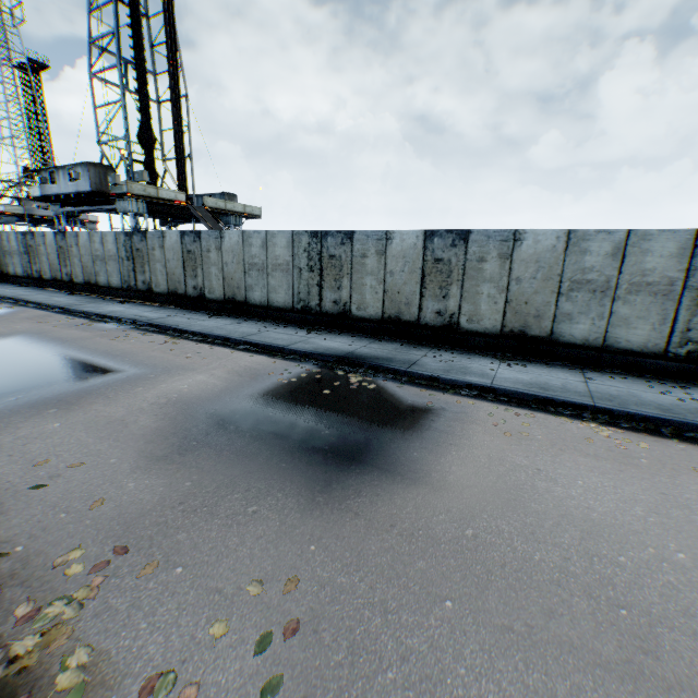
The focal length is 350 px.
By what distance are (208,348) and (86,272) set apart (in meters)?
14.6

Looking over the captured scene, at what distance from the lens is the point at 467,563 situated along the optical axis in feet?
10.9

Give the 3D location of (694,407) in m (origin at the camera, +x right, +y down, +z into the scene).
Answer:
(6.66, 1.13, 6.73)

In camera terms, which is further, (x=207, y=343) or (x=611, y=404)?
(x=207, y=343)

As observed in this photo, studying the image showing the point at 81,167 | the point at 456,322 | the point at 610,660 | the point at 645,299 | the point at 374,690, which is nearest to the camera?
the point at 374,690

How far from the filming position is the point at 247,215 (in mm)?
33625

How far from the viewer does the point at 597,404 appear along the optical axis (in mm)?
6727

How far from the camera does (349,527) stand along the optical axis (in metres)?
3.71

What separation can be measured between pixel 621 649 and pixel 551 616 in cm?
46

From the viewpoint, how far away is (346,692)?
2305mm

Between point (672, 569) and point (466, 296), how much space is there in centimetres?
783

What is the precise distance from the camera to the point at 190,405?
6520mm

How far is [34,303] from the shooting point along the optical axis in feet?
55.3

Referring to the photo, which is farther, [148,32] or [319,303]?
[148,32]

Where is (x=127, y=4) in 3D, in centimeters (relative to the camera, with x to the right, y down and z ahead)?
(-1709, -2650, 2688)

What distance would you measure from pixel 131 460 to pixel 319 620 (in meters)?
3.42

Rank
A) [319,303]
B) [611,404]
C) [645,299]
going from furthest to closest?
[319,303] > [645,299] > [611,404]

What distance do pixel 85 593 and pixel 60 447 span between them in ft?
9.58

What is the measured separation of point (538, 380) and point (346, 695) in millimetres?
7342

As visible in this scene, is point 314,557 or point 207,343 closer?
point 314,557

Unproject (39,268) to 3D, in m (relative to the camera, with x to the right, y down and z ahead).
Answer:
(-19.56, -5.07, 22.08)

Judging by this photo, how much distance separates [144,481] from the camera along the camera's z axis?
432cm

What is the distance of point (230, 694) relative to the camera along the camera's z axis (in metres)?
2.27
